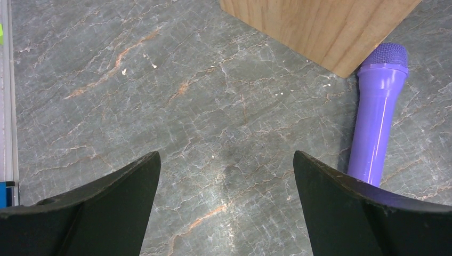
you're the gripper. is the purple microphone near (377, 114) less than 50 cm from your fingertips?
yes
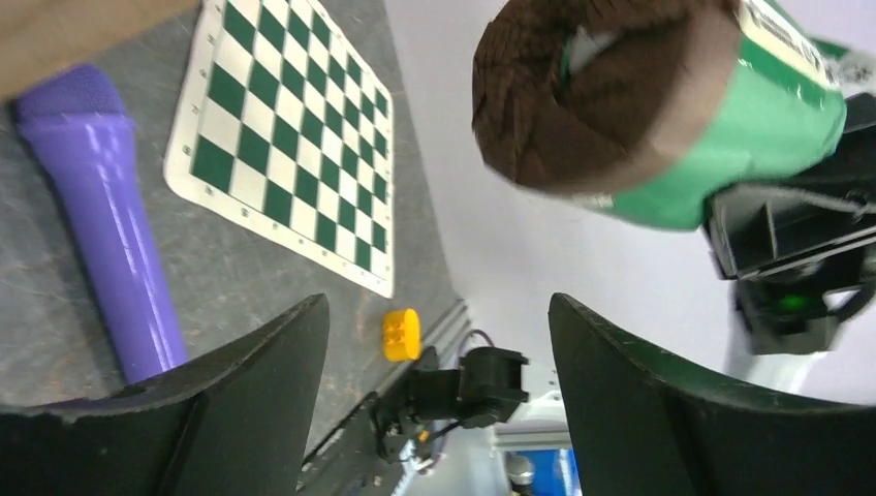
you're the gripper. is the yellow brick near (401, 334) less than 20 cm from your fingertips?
no
